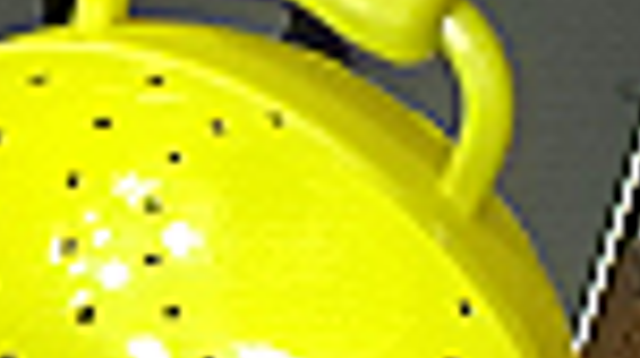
[INFO] closer: the spot at pixel (524, 46) or the spot at pixel (277, 302): spot at pixel (277, 302)
[INFO] the spot at pixel (593, 353) z distance from camera (inches): 15.9
[INFO] the spot at pixel (260, 166) distance from viewpoint (inches): 6.1
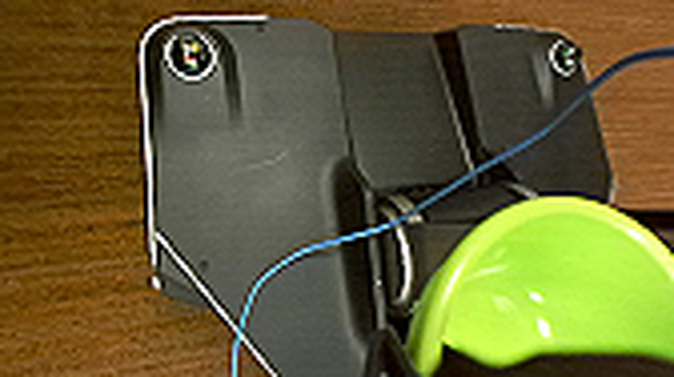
[INFO] closer: the spot at pixel (543, 266) or the spot at pixel (563, 358): spot at pixel (563, 358)
[INFO] the spot at pixel (583, 346) z distance from camera (inches): 5.1
[INFO] the spot at pixel (531, 82) distance from viewpoint (inches): 21.9
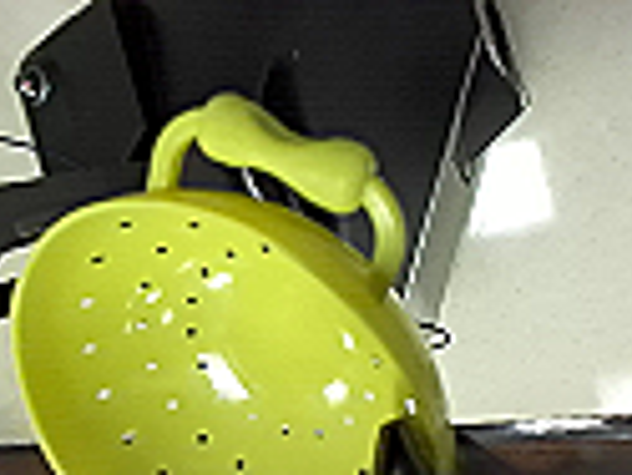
[INFO] closer: the spot at pixel (184, 381) or the spot at pixel (209, 37): spot at pixel (184, 381)
[INFO] the spot at pixel (230, 133) z distance from camera (inches): 5.8
[INFO] the spot at pixel (118, 371) distance from viewpoint (inches): 6.5
